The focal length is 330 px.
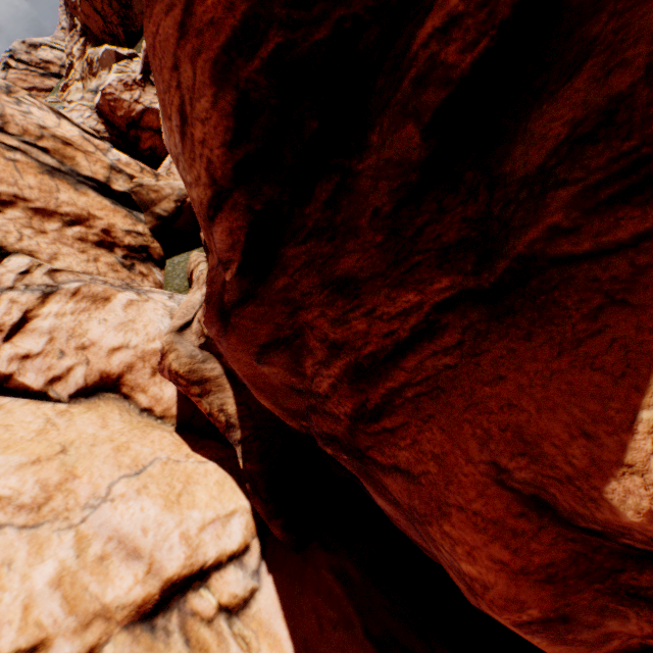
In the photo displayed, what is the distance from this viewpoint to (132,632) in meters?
5.76

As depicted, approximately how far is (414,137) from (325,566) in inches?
290

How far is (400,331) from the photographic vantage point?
3301 millimetres

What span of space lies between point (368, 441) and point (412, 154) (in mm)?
3159

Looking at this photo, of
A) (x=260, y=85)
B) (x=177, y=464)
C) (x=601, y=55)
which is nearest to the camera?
(x=601, y=55)

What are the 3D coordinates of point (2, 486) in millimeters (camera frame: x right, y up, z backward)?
(-6965, -3433, -7020)

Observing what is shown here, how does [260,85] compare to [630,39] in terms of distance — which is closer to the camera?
[630,39]

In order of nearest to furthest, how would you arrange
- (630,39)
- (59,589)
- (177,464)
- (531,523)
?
(630,39)
(531,523)
(59,589)
(177,464)

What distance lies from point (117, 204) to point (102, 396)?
12059 millimetres

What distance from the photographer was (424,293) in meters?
3.11

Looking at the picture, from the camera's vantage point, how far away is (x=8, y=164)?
1398cm

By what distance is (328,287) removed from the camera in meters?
3.99

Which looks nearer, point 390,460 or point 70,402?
point 390,460

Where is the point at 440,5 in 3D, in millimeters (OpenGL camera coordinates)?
(845, 2382, -2424)

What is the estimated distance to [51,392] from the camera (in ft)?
33.1

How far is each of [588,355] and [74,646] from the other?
341 inches

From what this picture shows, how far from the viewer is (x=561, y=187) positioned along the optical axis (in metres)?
2.10

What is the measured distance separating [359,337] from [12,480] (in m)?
8.74

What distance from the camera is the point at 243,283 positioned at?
5125 mm

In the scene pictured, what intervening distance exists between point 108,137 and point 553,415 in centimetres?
3680

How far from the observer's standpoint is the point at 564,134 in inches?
82.9

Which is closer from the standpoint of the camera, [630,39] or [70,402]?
[630,39]

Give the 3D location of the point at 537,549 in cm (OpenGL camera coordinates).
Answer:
(166, -175, -257)
